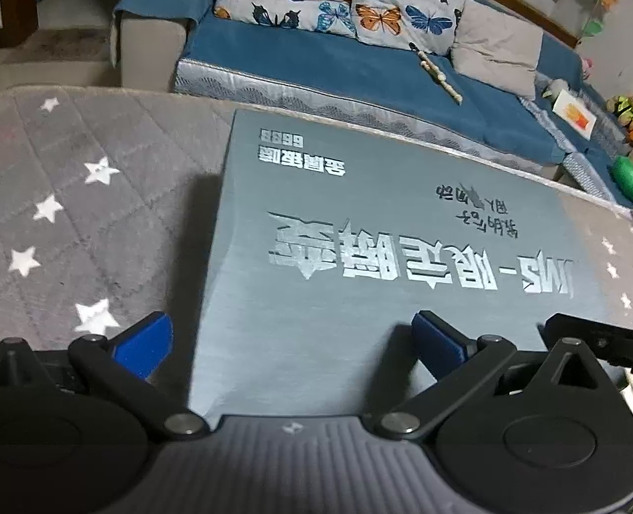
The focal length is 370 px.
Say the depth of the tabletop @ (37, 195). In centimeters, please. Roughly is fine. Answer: approx. 22 centimeters
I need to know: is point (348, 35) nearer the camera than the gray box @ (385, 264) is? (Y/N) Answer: N
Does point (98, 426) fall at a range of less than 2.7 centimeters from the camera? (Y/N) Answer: N
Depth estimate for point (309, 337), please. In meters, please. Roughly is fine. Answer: approx. 0.14 meters
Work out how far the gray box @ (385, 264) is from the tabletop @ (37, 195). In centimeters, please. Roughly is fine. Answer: approx. 25 centimeters
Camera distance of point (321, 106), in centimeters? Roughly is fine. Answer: approx. 107 centimeters
